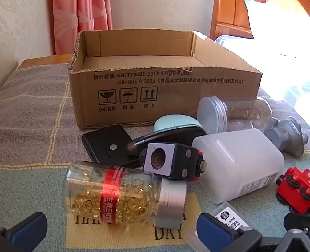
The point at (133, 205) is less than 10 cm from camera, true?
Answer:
No
